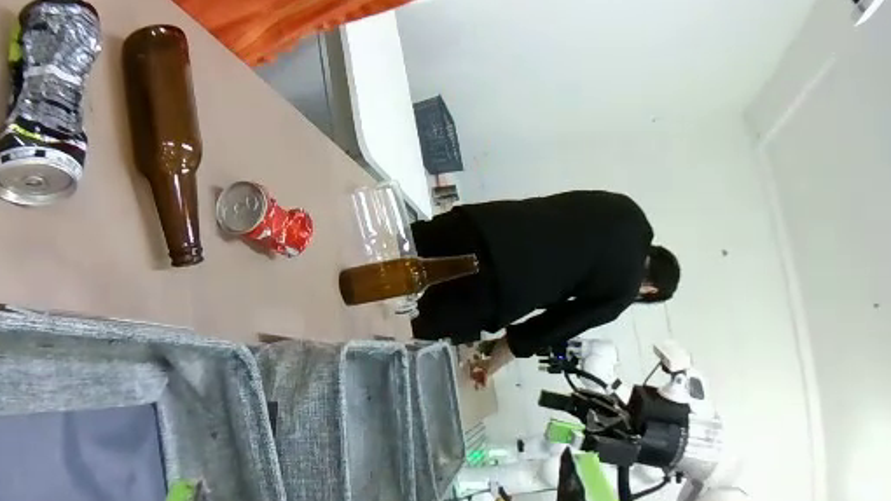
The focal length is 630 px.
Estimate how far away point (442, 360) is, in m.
1.146
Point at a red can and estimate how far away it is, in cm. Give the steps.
Pixel: (266, 219)
Edges: (253, 246), (273, 196)
Apparent size = √((273 - 253)² + (246 - 196)²) = 54 px
True size ≈ 5.5 cm
Depth = focal length × true size / apparent size = 630 × 5.5 / 54 = 64.2 cm
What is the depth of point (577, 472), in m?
0.130
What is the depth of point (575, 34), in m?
2.566
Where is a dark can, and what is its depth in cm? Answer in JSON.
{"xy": [44, 102], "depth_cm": 31.6}
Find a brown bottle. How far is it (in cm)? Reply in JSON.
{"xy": [161, 102], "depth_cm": 45.0}
